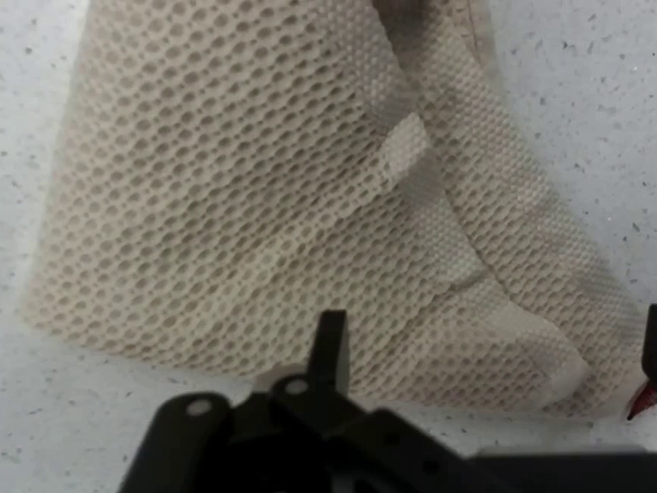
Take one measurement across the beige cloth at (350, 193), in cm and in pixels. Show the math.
True size ≈ 18.1 cm
Edges: (54, 167), (567, 213)
Size in the image = √((567 - 54)² + (213 - 167)²) = 515 px
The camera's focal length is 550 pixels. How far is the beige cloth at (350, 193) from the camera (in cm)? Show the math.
Distance = focal length × true size / size in the image = 550 × 18.1 / 515 = 19.3 cm
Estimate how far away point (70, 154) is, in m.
0.169
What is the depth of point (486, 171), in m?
0.207
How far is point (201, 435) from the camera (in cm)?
9.6
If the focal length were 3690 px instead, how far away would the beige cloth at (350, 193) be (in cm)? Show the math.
Distance = focal length × true size / size in the image = 3690 × 18.1 / 515 = 129.7 cm
